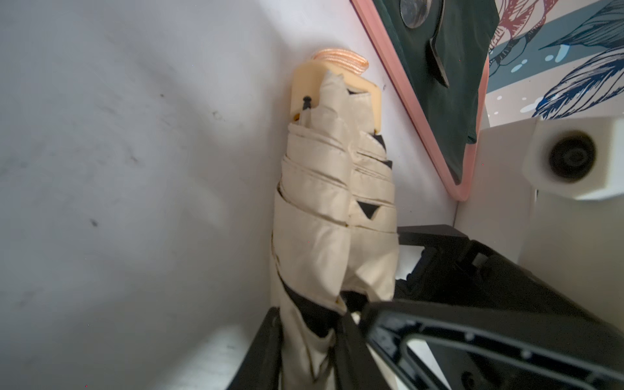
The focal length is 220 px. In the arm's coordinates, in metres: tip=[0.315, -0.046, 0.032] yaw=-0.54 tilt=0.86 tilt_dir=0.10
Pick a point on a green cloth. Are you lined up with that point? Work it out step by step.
Green cloth: at (471, 17)
Going straight down, the gripper lands at: (280, 297)
Gap right in the picture ≈ 0.303 m
Gap up in the picture ≈ 0.273 m
Picture right, in the arm's axes = (cos(yaw), sin(yaw)) = (cos(-0.54), sin(-0.54)) = (0.858, -0.514)
Picture up, in the arm's axes = (-sin(yaw), cos(yaw)) = (0.514, 0.858)
Move = gap right × picture right + gap up × picture up = 0.303 × (0.858, -0.514) + 0.273 × (0.514, 0.858) = (0.400, 0.078) m
Target = tip + move = (0.315, -0.046) + (0.400, 0.078) = (0.715, 0.032) m
Distance to move = √(0.400² + 0.078²) = 0.408 m
Lined up (within 0.02 m)? 0.408 ≥ 0.02, so no
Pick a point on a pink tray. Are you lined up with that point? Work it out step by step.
Pink tray: at (458, 195)
Going straight down, the gripper lands at: (280, 297)
Gap right in the picture ≈ 0.258 m
Gap up in the picture ≈ 0.044 m
Picture right, in the arm's axes = (cos(yaw), sin(yaw)) = (cos(-0.54), sin(-0.54)) = (0.858, -0.514)
Picture up, in the arm's axes = (-sin(yaw), cos(yaw)) = (0.514, 0.858)
Move = gap right × picture right + gap up × picture up = 0.258 × (0.858, -0.514) + 0.044 × (0.514, 0.858) = (0.244, -0.095) m
Target = tip + move = (0.315, -0.046) + (0.244, -0.095) = (0.559, -0.141) m
Distance to move = √(0.244² + (-0.095)²) = 0.262 m
Lined up (within 0.02 m)? 0.262 ≥ 0.02, so no
